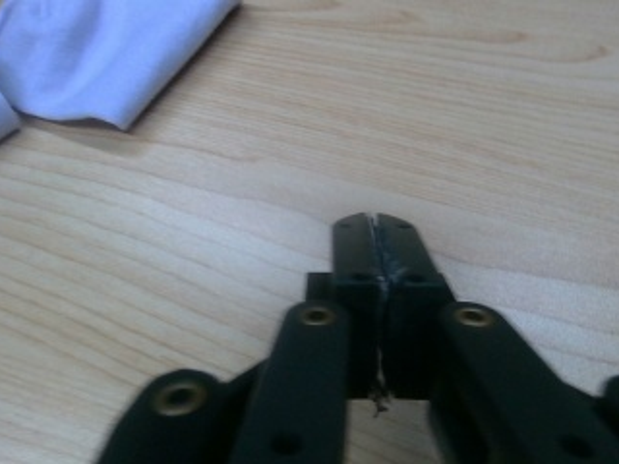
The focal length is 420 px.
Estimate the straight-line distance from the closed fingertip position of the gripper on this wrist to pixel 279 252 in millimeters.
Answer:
33

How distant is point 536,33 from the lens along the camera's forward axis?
177mm

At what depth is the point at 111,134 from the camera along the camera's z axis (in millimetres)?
164

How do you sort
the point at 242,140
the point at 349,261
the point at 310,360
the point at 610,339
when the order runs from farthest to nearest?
the point at 242,140
the point at 610,339
the point at 349,261
the point at 310,360

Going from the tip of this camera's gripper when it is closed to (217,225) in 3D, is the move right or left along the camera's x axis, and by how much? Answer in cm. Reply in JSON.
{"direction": "left", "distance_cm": 4.4}

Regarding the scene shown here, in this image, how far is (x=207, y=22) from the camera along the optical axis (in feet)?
0.568

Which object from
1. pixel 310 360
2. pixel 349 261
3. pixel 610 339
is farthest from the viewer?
pixel 610 339

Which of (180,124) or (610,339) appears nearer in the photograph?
(610,339)

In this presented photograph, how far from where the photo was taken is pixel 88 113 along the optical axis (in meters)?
0.158

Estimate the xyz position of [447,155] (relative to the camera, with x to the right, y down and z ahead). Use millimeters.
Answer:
(50, -28, 149)

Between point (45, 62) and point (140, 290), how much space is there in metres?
0.104

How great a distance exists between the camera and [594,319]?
0.389 feet

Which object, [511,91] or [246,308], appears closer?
[246,308]

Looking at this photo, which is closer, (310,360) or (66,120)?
(310,360)

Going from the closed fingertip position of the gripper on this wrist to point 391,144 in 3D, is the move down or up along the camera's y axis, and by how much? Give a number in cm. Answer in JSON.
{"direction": "up", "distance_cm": 3.9}

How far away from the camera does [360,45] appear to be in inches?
7.06

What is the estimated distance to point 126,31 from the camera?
17.1cm

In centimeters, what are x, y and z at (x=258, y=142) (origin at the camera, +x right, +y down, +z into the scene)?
(-1.9, -3.3, 15.7)

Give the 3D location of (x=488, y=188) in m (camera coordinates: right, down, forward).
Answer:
(0.062, -0.015, 0.142)

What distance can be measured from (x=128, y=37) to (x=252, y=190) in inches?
3.32

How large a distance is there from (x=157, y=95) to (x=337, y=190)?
86 millimetres

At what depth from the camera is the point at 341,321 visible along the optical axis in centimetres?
7.0

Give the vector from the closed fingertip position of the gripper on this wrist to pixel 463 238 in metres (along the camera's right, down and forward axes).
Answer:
(0.036, -0.004, 0.022)

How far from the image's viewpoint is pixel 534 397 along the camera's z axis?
0.052 metres

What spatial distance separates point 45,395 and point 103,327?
0.022 m

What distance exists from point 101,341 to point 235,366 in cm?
4.1

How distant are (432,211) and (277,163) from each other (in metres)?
0.057
